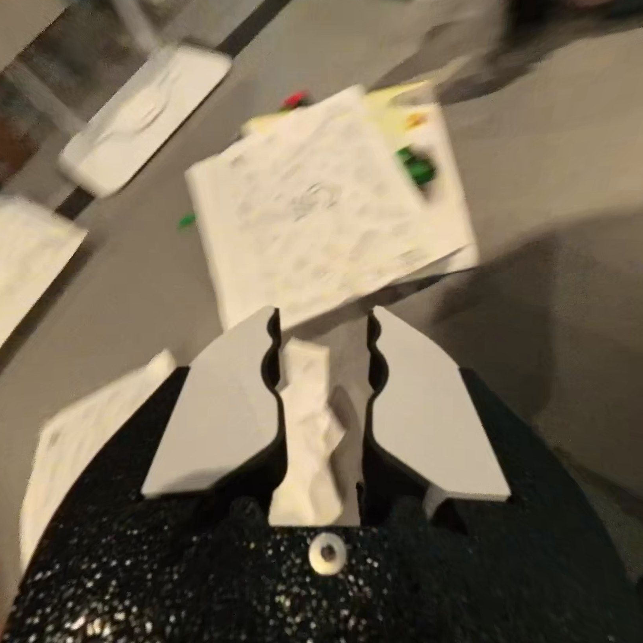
Operator: From where the camera stands, is the spot at (401, 12) or the printed paper bag near (314, 208) closer?
Robot: The printed paper bag near (314, 208)
Operator: How distant is the printed paper bag near (314, 208) from the grey table near (560, 199)?
Robot: Approximately 17.9 centimeters
Operator: Find out if the grey table near (560, 199) is farther than 50 centimeters from the camera
Return a boolean.
Robot: False
Operator: Taking 20 centimeters as the threshold, is the spot at (550, 178) beyond it from the camera? Return a boolean.
Robot: True
